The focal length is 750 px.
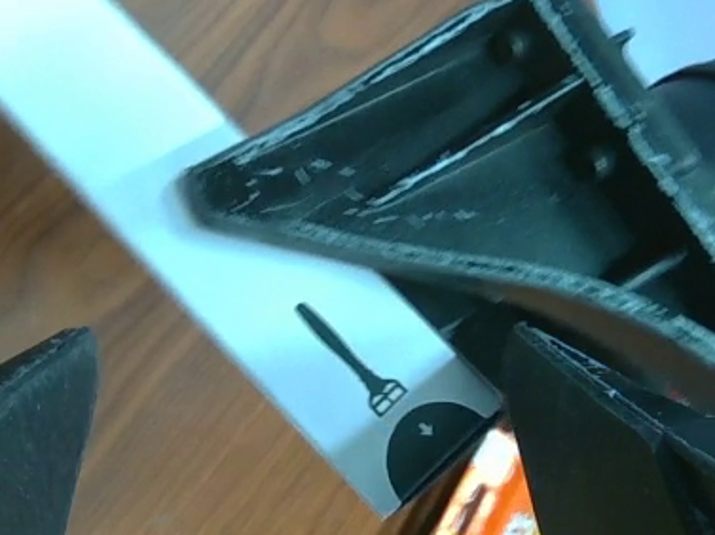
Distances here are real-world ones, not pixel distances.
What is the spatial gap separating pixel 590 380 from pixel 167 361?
24.5cm

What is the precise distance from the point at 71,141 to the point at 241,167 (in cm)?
3.9

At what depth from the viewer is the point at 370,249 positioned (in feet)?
0.484

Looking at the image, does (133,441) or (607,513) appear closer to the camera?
(607,513)

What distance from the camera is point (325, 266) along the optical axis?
0.518 feet

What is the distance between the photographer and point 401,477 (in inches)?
6.06

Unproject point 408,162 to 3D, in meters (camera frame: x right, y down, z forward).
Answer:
(0.010, -0.022, 0.155)

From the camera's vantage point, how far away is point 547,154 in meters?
0.157

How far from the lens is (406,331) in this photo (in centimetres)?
15.8

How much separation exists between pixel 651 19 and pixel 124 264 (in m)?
0.463

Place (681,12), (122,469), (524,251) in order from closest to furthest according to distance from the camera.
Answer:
1. (524,251)
2. (122,469)
3. (681,12)

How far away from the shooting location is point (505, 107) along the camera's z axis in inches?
6.30

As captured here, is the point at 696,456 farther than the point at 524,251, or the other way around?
the point at 524,251

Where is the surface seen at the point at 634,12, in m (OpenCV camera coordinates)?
(0.213, -0.197, 0.584)

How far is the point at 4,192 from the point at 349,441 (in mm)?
185

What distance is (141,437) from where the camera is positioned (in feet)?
1.049

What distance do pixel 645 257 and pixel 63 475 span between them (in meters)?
0.117

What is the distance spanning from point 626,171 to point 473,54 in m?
0.039

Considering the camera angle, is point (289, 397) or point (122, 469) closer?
point (289, 397)

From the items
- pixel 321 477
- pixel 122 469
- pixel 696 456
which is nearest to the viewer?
pixel 696 456

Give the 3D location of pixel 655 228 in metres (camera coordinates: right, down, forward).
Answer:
(0.058, -0.008, 0.151)

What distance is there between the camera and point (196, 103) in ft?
0.524

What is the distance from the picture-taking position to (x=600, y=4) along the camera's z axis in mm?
577
